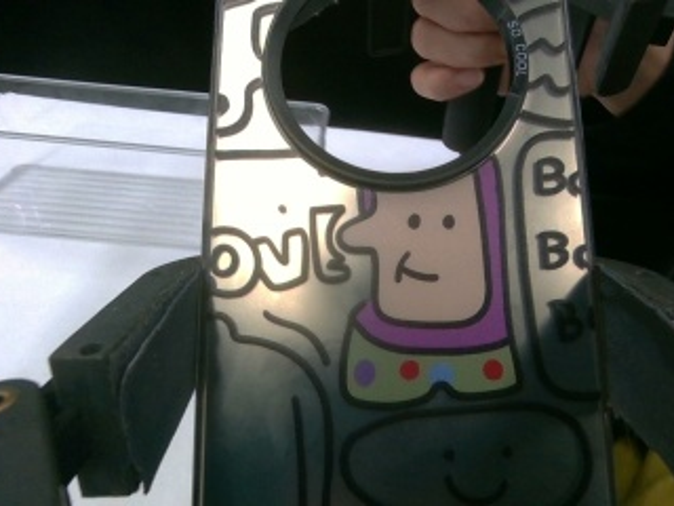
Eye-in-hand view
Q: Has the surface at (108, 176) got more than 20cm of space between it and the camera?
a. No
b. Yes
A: b.
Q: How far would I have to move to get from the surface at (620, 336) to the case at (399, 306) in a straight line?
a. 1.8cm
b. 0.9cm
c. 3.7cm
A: c.
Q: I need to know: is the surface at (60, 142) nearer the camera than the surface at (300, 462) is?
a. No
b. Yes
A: a.
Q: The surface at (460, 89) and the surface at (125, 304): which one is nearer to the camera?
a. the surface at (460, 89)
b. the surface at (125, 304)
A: b.
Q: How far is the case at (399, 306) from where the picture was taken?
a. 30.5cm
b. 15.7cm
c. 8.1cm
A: c.
